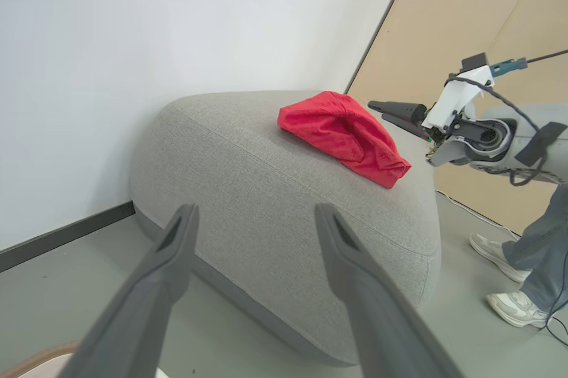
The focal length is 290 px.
What is the real-world size of the garment at its longest in cm? Number only.
=> 20.3
teleop here, will the garment fit between the pads at 4.1 centimeters open?
=> No
How far is the brown panel located from the seat in cm? Number only.
=> 163.5
depth of the garment
[cm] Number only.
=> 45.2
Out of the seat and the brown panel, which one is the farther away?
=> brown panel
